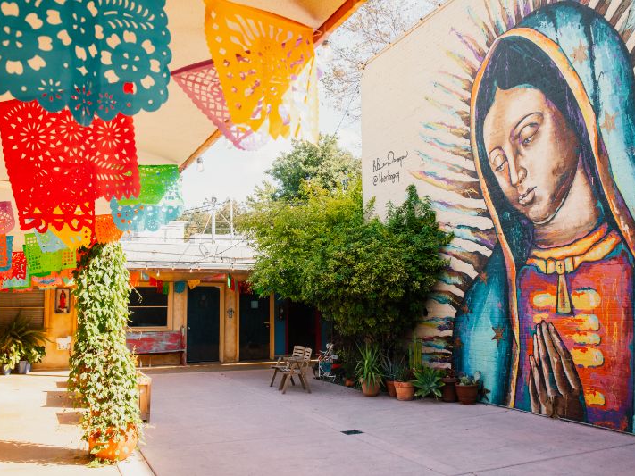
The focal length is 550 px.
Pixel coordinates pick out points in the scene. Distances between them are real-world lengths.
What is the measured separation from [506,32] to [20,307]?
45.2ft

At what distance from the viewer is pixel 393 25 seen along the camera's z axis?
53.5 ft

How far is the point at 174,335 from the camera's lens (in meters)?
16.3

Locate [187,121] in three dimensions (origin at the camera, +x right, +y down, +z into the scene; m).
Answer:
(-1.15, -1.04, 4.94)

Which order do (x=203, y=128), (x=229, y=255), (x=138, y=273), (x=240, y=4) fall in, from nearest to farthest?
(x=240, y=4) < (x=203, y=128) < (x=138, y=273) < (x=229, y=255)

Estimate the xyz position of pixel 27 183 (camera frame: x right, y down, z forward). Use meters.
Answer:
(-1.63, -0.31, 3.15)

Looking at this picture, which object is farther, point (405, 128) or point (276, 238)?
point (276, 238)

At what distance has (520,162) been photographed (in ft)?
27.9

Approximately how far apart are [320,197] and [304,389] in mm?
5099

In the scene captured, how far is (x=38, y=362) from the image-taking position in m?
15.0

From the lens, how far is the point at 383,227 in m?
10.7

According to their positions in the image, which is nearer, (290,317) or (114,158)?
(114,158)

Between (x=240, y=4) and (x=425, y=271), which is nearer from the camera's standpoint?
(x=240, y=4)

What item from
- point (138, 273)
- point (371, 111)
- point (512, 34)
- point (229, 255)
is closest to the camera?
point (512, 34)

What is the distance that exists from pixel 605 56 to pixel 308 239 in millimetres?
7486

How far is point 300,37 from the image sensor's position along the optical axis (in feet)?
9.91

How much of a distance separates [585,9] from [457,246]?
4.17m

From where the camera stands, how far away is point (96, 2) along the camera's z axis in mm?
2419

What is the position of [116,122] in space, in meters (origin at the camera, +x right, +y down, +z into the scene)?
(-1.19, -0.68, 3.32)

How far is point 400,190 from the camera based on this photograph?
36.9ft

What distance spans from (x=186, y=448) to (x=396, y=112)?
302 inches

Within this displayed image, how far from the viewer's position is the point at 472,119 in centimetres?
951

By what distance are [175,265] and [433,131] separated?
8370 millimetres
